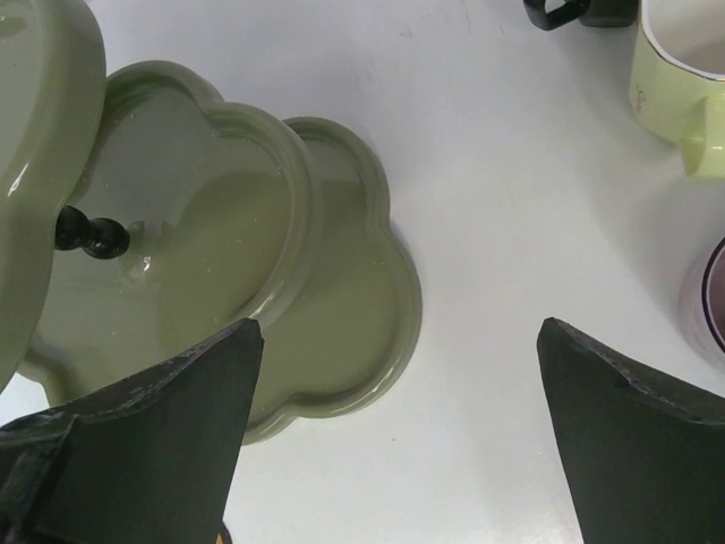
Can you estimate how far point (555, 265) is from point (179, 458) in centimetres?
The 3D distance between point (179, 458) and point (555, 265) comes to 29.0 cm.

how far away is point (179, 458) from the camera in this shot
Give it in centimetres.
The estimated depth of point (179, 458) from the camera is 9.7 cm.

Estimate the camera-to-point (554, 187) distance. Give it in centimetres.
Point (554, 187) is at a depth of 33.7 cm.

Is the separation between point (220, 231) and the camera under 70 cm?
Yes.

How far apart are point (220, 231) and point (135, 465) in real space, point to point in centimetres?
Straight-line distance, point (220, 231) to point (135, 465): 20.9 cm.

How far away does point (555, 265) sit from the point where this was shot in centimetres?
Relative to the camera, point (555, 265) sits at a depth of 32.9 cm.

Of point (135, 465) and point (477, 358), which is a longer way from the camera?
Between point (135, 465) and point (477, 358), the one lying at greater depth is point (477, 358).

